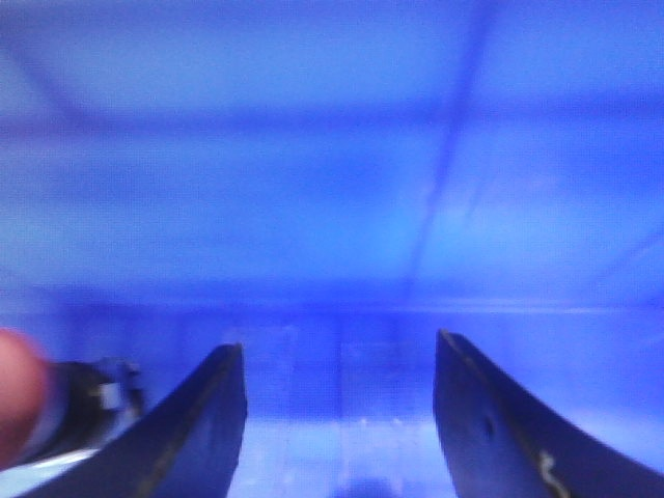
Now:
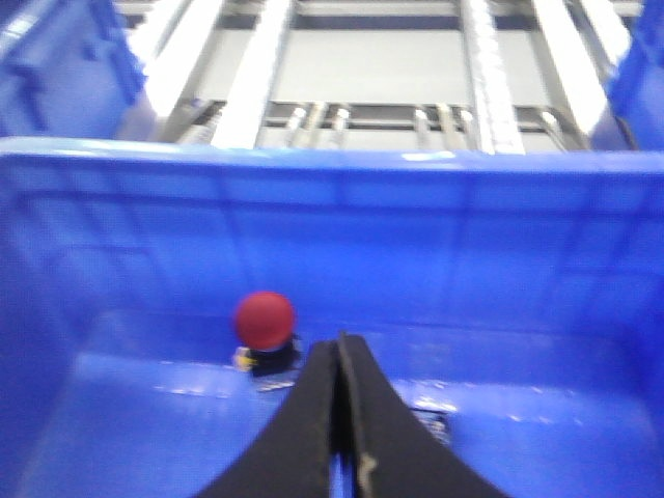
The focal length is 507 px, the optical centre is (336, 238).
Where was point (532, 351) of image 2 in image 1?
[570, 347]
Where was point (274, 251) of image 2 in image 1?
out of view
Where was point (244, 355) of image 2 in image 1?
out of view
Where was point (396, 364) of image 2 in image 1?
[319, 388]
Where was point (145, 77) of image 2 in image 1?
out of view
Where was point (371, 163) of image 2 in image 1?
out of view
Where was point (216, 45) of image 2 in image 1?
out of view
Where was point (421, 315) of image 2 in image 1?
[363, 298]
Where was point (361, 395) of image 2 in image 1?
on the gripper
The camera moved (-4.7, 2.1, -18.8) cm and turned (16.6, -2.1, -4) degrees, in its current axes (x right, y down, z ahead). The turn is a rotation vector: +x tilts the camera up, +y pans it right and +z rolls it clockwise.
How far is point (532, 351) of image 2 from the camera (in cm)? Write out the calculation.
Match in image 1: (570, 347)
Lens distortion: small
With the camera's turn undone = (570, 347) rotated by (-16.6, 2.1, 4) degrees = (608, 540)
Disparity in y = 540 − 351 = 189 px
Pixels from centre = 540 − 238 = 302 px
Depth = (focal length × move down − pixels from centre × move ahead) / disparity = (507 × 2.1 − 302 × (-18.8)) / 189 = (1064.7 − (-5677.6)) / 189 = 6742.3 / 189 = 35.7 cm
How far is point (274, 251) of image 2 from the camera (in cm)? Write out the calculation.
Match in image 1: out of view, so can't triangulate
Depth ≈ 32.3 cm
